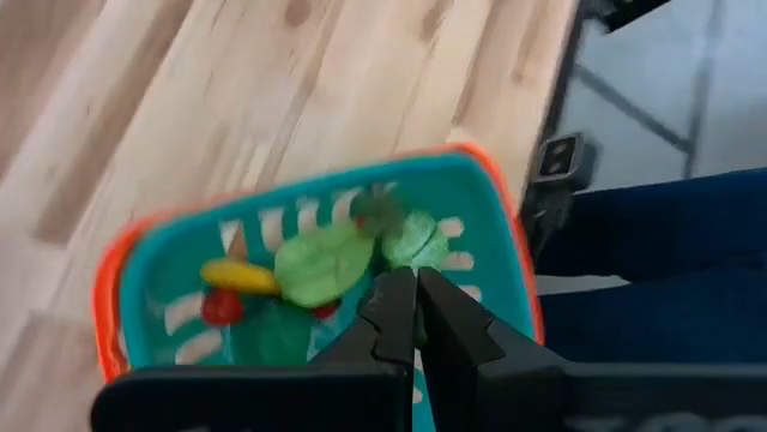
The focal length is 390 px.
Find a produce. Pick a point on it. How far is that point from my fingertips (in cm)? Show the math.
Where the fingertips would meet: pixel (422, 287), depth ~ 11.0 cm
Produce: pixel (321, 267), depth ~ 25.7 cm
Forward = object depth - fingertip depth = 25.7 - 11.0 = 14.7 cm
Right of the fingertips ~ -5.3 cm
Down from the fingertips ~ 1.3 cm
Total distance = sqrt(forward**2 + right**2 + down**2) = sqrt(14.7**2 + (-5.3)**2 + 1.3**2) = 15.7 cm
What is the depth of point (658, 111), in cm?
188.4
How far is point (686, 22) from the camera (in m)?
2.04
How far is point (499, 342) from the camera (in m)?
0.07
